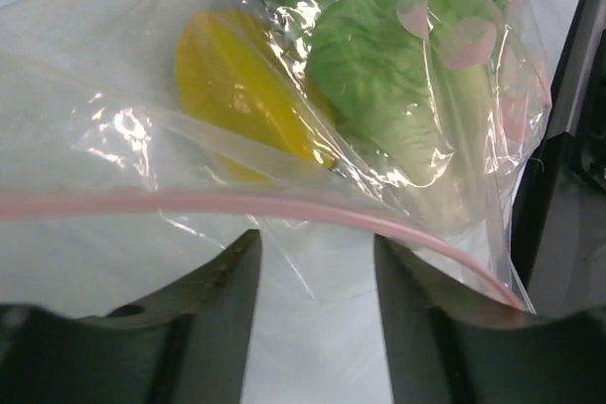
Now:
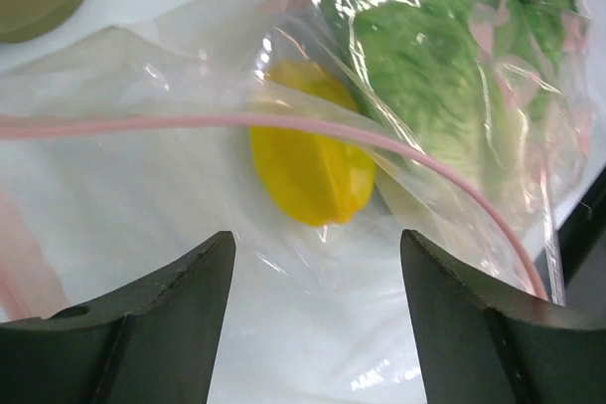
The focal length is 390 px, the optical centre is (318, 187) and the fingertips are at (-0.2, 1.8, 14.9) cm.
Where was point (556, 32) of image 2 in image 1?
out of view
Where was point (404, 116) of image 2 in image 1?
[358, 88]
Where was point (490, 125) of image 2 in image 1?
[449, 90]
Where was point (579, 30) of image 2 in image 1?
out of view
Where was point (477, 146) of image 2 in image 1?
[439, 109]
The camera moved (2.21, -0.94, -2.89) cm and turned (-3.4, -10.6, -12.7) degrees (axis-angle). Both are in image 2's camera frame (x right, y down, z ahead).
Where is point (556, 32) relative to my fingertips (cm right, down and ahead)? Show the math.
In image 1: out of view, so can't triangulate
Depth by eye ≈ 20.0 cm
Right of the camera = (x - centre x) × depth / focal length = (556 - 318) × 20.0 / 390 = 12.2 cm
Down from the camera = (y - centre y) × depth / focal length = (32 - 187) × 20.0 / 390 = -7.9 cm
From the fingertips = (right, down, depth) - fingertips = (12.2, -7.9, 20.0) - (-0.2, 1.8, 14.9) = (12.4, -9.7, 5.1) cm
If I closed now, would that point be between the fingertips? no
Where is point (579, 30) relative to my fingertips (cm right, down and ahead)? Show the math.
In image 1: out of view, so can't triangulate
Depth by eye ≈ 20.1 cm
Right of the camera = (x - centre x) × depth / focal length = (579 - 318) × 20.1 / 390 = 13.5 cm
Down from the camera = (y - centre y) × depth / focal length = (30 - 187) × 20.1 / 390 = -8.1 cm
From the fingertips = (right, down, depth) - fingertips = (13.5, -8.1, 20.1) - (-0.2, 1.8, 14.9) = (13.7, -9.9, 5.2) cm
If I closed now, would that point be between the fingertips? no
